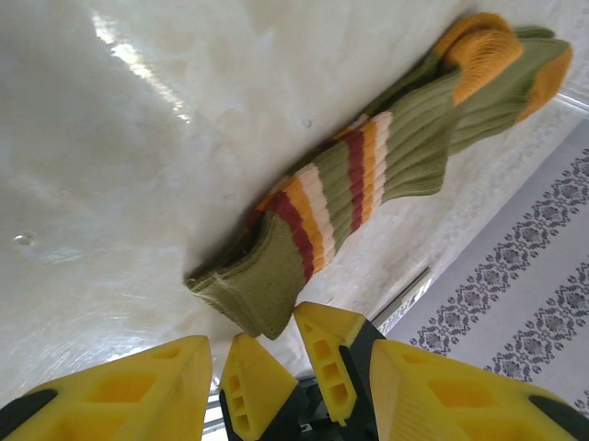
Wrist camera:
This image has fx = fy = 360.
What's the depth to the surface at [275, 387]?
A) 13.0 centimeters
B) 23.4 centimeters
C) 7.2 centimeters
B

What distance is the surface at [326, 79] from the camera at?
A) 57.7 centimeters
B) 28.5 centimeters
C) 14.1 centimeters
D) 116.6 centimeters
C

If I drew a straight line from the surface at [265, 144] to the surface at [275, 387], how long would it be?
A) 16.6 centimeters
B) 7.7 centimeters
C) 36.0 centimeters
A

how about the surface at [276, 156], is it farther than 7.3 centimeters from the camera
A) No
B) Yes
B

